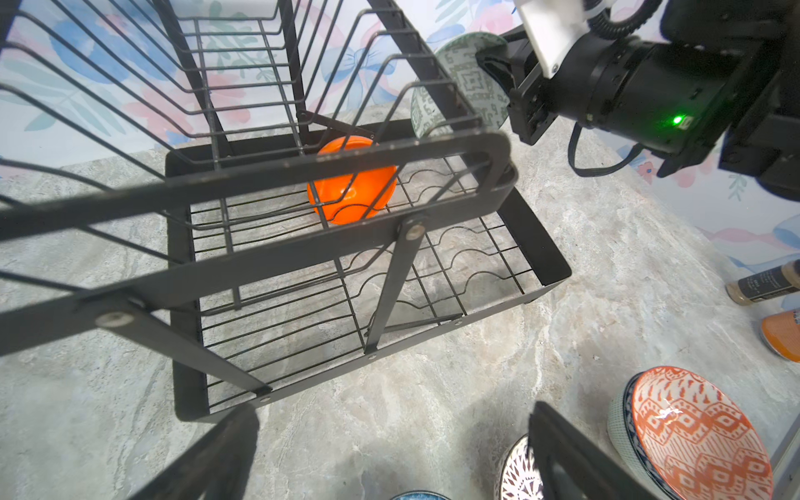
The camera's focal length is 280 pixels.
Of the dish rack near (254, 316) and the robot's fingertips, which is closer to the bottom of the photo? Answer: The robot's fingertips.
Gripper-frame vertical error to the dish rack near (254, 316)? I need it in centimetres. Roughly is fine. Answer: 11 cm down.
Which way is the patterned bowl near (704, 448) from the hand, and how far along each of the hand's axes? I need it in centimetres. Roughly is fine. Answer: 32 cm to the right, then 21 cm down, then 11 cm forward.
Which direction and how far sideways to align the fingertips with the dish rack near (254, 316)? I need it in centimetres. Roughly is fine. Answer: 15 cm to the left.
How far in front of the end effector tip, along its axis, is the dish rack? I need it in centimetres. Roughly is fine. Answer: About 20 cm.
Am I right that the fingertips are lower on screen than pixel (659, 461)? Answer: No.
